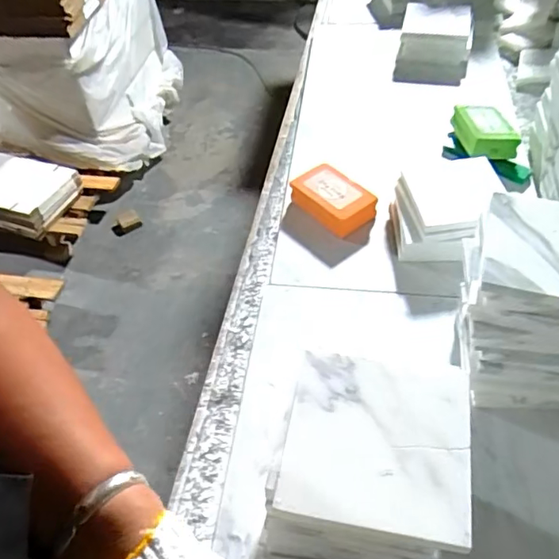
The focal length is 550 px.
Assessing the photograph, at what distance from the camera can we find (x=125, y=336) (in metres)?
1.414

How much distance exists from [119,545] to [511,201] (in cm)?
35.6

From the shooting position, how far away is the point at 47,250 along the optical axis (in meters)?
1.498

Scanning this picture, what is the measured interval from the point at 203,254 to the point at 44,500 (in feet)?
4.176

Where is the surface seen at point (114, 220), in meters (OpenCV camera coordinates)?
(-0.478, -0.170, 1.591)

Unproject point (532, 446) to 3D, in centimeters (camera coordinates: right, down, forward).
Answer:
(21.0, 13.9, 45.2)

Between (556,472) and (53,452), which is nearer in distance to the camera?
(53,452)

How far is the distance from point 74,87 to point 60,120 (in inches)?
4.94

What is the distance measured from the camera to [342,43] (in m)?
0.811

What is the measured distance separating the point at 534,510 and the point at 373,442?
208 millimetres

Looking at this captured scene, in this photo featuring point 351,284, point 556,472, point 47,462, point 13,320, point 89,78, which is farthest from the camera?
point 89,78

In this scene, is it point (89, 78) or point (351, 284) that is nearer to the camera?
point (351, 284)

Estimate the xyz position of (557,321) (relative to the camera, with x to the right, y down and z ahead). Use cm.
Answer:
(19.9, 3.0, 38.9)

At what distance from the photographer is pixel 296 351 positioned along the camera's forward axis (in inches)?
20.76

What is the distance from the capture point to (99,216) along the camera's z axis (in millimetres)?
1593

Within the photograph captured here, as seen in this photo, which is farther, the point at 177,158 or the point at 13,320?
the point at 177,158

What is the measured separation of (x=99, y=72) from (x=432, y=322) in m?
1.202

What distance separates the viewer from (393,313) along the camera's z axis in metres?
0.541

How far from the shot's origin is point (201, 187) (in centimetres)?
168.0

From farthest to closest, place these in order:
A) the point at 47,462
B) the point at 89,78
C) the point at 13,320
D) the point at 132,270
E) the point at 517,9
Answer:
the point at 132,270 → the point at 89,78 → the point at 517,9 → the point at 13,320 → the point at 47,462

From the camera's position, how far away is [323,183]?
2.025 ft

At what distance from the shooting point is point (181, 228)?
1588mm

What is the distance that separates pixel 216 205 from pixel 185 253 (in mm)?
169
